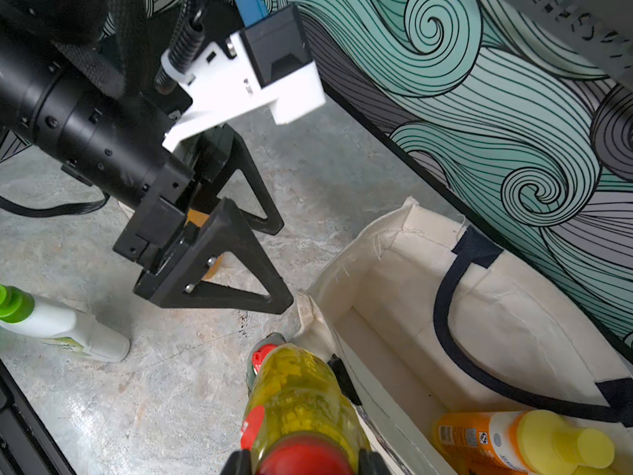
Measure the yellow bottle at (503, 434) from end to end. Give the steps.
True span: about 19.6 cm
Edge pixels: (438, 420), (613, 458)
Span in the image = sqrt((613 - 438)^2 + (458 - 420)^2) = 179 px
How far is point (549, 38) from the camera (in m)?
0.415
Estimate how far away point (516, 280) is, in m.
0.304
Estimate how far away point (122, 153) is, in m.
0.171
